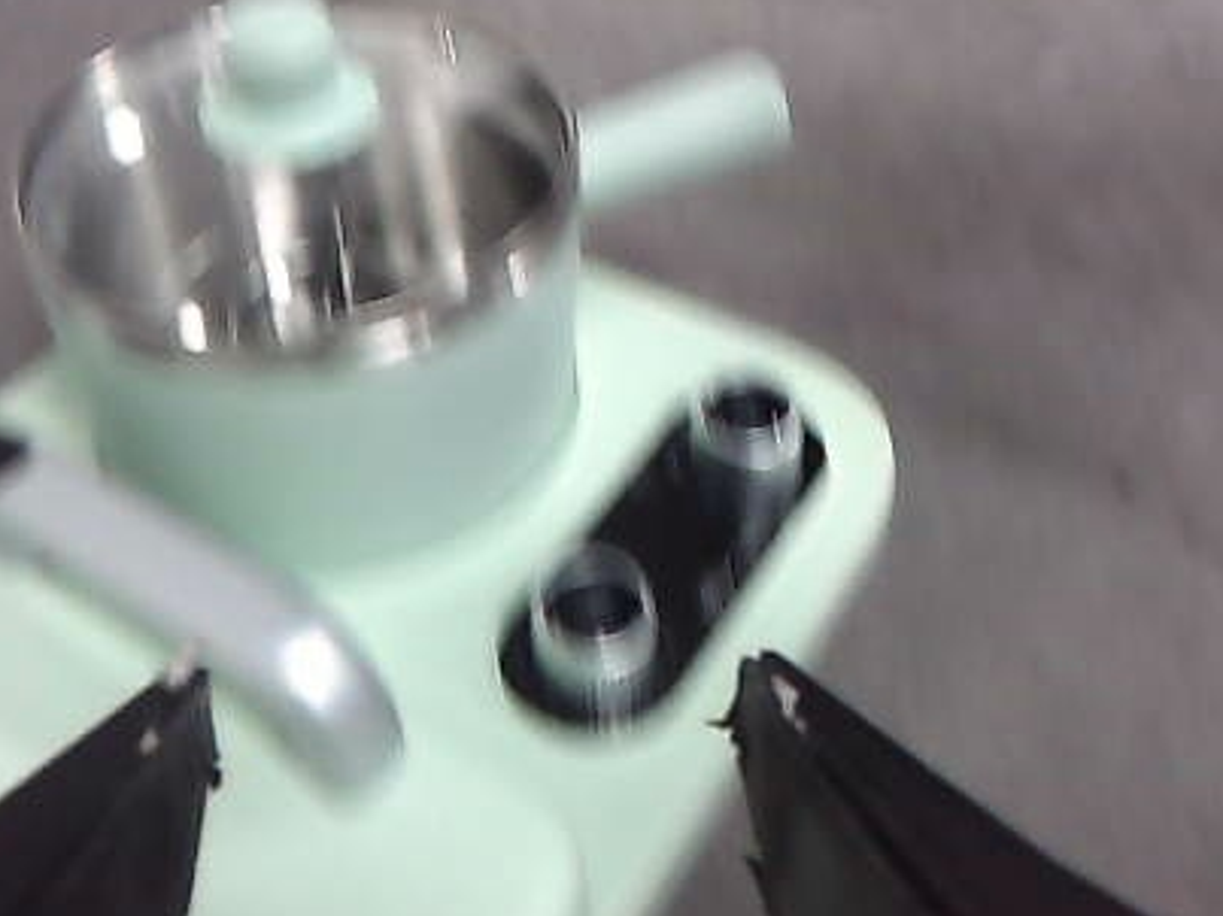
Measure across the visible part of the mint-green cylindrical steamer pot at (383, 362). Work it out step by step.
True span: about 17.5 cm
Edge pixels: (338, 566), (426, 15)
Span in pixels = sqrt((426 - 338)^2 + (566 - 15)^2) = 558 px
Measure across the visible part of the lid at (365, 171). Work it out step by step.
True span: about 15.7 cm
Edge pixels: (22, 171), (575, 171)
Span in pixels = 575 - 22 = 553 px
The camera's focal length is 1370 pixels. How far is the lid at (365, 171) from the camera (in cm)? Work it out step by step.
Depth = focal length * true span / span in pixels = 1370 * 15.7 / 553 = 38.9 cm
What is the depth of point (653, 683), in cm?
35.6
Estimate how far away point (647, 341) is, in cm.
45.9
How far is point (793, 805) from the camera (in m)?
0.10
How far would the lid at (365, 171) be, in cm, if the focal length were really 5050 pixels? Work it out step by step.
Depth = focal length * true span / span in pixels = 5050 * 15.7 / 553 = 143.4 cm
